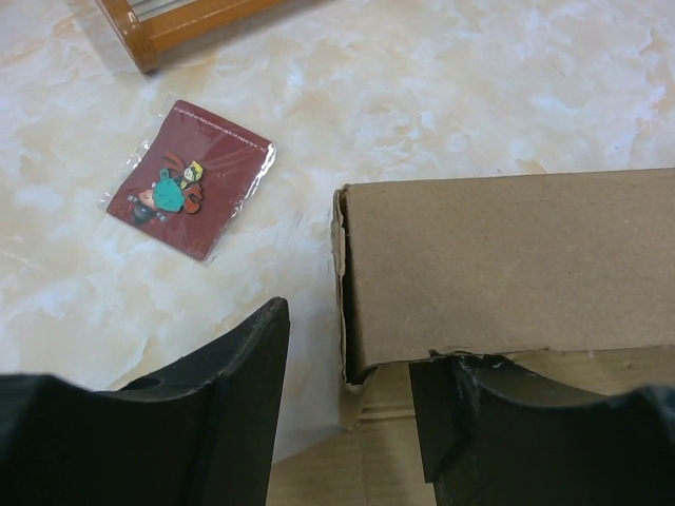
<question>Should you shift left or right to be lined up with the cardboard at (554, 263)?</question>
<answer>right</answer>
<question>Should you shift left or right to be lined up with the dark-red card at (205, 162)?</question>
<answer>left</answer>
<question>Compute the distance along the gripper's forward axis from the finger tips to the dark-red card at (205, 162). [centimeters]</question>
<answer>about 8.4 cm</answer>
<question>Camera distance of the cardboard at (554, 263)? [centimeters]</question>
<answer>about 9.4 cm</answer>
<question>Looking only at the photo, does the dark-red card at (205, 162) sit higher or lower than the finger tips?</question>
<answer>higher</answer>
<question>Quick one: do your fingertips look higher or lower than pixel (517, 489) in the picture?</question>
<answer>higher</answer>
